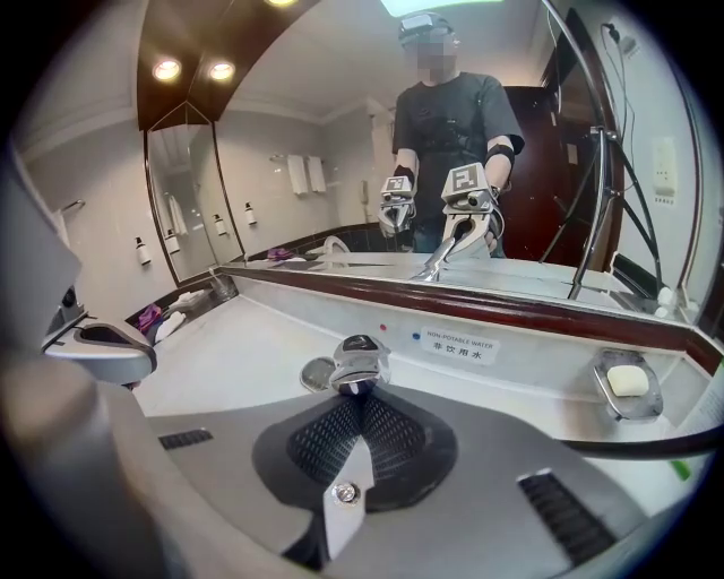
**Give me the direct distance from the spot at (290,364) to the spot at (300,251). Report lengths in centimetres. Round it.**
145

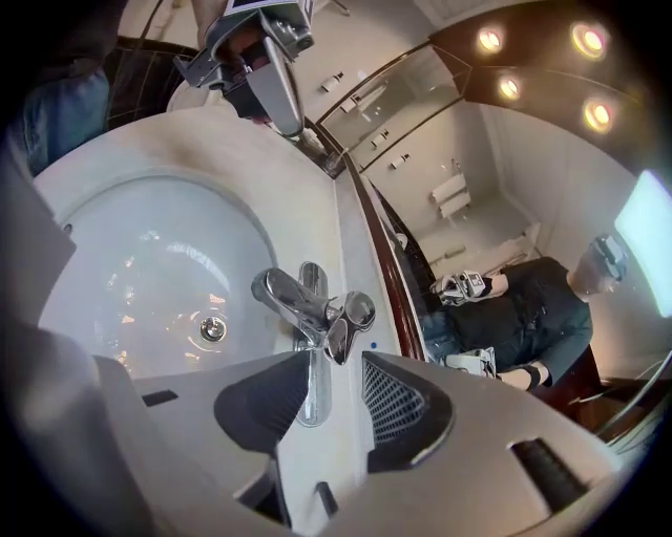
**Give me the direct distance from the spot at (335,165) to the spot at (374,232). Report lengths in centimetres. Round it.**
60

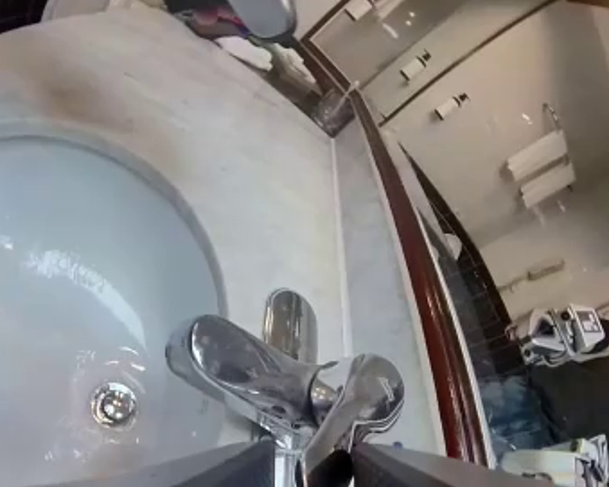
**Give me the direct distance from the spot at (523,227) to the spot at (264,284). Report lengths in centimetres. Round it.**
197

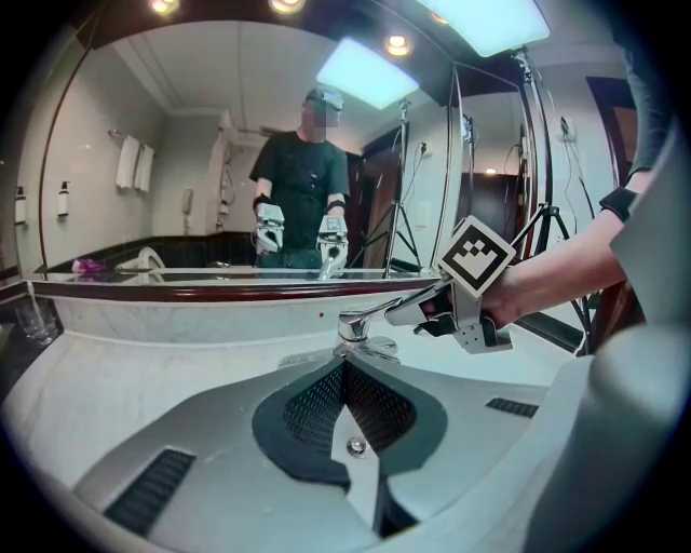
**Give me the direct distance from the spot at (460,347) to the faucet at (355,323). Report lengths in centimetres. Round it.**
34

